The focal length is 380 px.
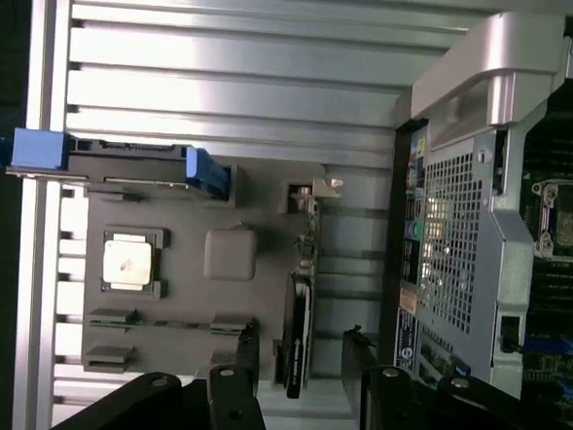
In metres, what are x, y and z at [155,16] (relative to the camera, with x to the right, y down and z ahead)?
(-0.124, -0.187, 0.361)

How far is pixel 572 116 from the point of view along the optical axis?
1.134ft

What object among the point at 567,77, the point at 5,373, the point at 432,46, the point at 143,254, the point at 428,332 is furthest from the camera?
the point at 5,373

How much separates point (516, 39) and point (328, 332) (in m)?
0.277

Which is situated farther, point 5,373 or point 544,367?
point 5,373

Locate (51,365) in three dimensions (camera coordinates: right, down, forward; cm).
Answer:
(-22.7, 14.5, 36.1)

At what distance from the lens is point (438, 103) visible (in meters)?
0.270

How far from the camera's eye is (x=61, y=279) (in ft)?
1.191

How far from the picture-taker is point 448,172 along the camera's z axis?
27.2 cm

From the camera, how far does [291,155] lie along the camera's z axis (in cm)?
36.6

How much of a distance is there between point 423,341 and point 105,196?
28.7 centimetres

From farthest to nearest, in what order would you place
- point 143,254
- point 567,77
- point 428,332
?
point 143,254 → point 428,332 → point 567,77

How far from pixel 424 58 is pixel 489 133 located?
181 mm

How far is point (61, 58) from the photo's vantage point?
1.178 ft

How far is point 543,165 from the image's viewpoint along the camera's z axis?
1.148ft

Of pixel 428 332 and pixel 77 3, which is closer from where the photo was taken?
pixel 428 332

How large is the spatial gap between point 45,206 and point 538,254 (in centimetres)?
46.5

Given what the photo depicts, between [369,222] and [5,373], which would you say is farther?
[5,373]

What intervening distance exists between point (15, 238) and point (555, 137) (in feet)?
4.649

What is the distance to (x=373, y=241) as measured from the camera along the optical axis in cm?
36.9

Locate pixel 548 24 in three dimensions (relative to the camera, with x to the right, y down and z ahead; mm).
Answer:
(134, -98, 198)

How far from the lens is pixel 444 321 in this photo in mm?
260
